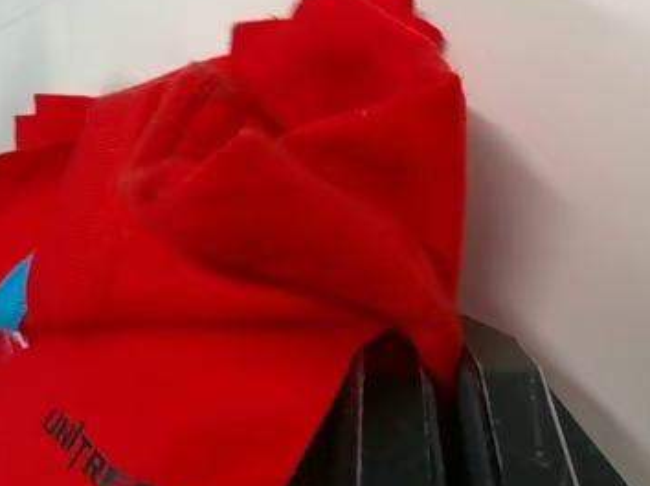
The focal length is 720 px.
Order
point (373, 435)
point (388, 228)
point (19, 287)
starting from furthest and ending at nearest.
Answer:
1. point (19, 287)
2. point (388, 228)
3. point (373, 435)

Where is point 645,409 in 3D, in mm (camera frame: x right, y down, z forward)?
(41, 21, 88)

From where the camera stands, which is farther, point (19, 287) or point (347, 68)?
point (19, 287)

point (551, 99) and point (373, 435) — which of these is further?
point (551, 99)

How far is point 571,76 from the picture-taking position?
109mm

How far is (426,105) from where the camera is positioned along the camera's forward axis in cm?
9.6

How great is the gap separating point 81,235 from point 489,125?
0.264ft

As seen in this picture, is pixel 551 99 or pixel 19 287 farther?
pixel 19 287

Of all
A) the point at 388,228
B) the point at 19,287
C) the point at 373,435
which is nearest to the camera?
the point at 373,435

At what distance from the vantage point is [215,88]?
4.72 inches

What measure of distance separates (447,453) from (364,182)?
39 millimetres

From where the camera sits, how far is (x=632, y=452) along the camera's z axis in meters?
0.088

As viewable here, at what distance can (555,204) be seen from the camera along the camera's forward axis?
10.4cm

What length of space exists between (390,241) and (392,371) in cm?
2.0

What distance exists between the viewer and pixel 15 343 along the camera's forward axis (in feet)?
0.602

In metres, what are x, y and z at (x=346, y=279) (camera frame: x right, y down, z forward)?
(0.003, 0.005, 0.090)

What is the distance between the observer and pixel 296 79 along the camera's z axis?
11.7cm

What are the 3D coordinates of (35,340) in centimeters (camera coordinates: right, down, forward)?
(-6.7, 2.3, 17.4)

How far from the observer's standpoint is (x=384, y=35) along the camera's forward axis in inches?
4.28

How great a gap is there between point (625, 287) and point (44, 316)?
0.391 feet

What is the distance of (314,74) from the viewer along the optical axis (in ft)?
0.379

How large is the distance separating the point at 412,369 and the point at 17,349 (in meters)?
0.137

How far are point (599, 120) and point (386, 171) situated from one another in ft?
0.112
